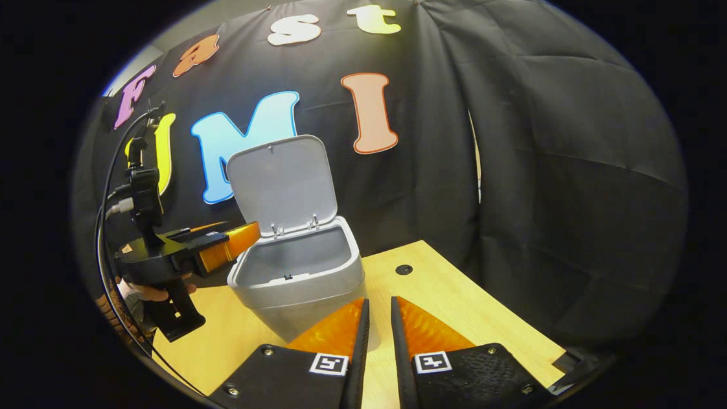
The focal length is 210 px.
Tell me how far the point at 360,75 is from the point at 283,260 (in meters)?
0.624

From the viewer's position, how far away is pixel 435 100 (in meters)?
0.592

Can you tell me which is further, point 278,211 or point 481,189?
point 481,189

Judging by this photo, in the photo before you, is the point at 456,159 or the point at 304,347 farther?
the point at 456,159

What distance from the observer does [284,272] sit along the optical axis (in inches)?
16.75

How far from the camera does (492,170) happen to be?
1.802 ft

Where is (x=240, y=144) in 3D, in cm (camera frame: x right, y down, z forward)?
(-34.9, -19.4, 48.3)

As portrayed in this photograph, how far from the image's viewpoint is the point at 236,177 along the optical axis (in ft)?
1.073

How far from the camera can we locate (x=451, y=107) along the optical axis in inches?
22.97

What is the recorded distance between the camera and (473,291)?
0.428 m

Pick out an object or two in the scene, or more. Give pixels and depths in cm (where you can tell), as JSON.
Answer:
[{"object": "grey garbage bin", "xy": [299, 277]}, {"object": "black cloth wall", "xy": [545, 186], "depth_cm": 40.3}]

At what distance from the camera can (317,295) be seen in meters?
0.235

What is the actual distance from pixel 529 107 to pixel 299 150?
60.1 centimetres

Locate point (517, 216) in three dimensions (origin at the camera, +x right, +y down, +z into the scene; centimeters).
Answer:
(47.1, 3.9, 50.5)

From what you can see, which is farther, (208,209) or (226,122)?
(208,209)

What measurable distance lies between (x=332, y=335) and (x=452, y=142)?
0.700 metres

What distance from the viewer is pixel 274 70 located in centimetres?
45.7

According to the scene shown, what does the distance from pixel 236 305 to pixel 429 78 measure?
1.084 m
